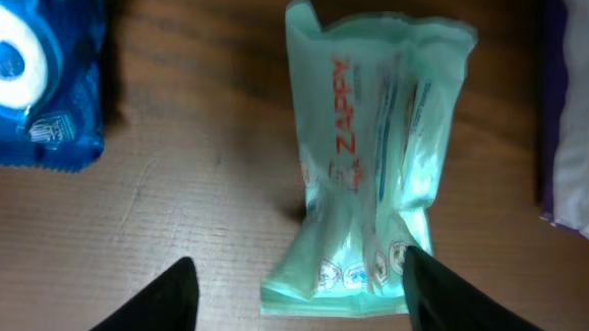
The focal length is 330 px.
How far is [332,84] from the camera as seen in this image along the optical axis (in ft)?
0.349

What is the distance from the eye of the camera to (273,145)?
15.0cm

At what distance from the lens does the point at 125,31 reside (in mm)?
133

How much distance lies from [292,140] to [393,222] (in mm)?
60

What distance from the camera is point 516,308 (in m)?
0.186

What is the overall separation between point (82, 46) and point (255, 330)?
0.145 metres

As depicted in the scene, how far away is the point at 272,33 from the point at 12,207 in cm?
13.5

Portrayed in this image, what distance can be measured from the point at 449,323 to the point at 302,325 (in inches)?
4.52

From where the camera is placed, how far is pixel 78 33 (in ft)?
0.336

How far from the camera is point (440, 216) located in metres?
0.168

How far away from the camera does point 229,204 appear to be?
0.501ft

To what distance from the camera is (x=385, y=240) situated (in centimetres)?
11.1

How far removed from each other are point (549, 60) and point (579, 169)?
0.053 metres

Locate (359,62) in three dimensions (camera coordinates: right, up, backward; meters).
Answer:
(0.020, 0.032, -0.103)

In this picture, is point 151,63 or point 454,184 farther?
point 454,184

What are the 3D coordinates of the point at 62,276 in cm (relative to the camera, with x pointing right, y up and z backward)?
(-10.6, -5.1, -14.9)

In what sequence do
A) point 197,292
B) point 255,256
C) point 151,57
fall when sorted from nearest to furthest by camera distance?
point 197,292 < point 151,57 < point 255,256

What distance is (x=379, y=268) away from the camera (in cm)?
11.0

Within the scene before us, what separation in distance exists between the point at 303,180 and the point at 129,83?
0.284 ft

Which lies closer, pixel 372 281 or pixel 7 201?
pixel 372 281

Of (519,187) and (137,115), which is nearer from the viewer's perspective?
(137,115)

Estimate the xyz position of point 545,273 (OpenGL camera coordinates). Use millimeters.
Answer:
(139, -60, -184)

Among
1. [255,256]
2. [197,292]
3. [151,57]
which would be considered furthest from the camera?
[255,256]
